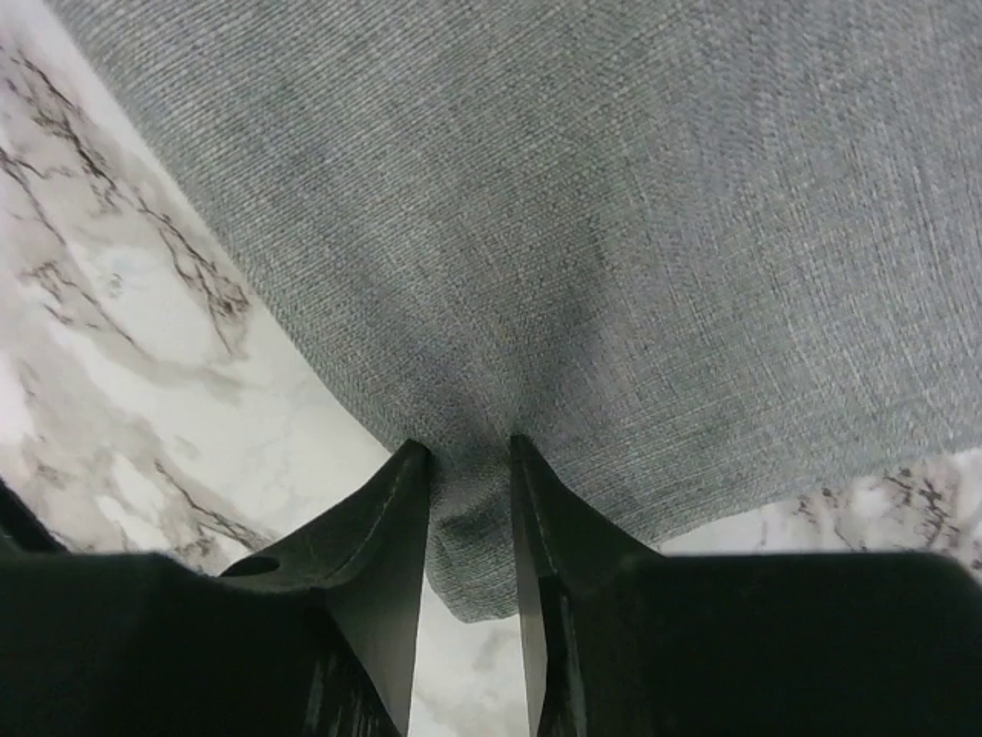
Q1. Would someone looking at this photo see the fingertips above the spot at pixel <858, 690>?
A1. yes

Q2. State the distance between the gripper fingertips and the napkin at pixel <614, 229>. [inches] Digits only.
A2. 2.5

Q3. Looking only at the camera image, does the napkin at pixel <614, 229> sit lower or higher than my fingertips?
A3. higher

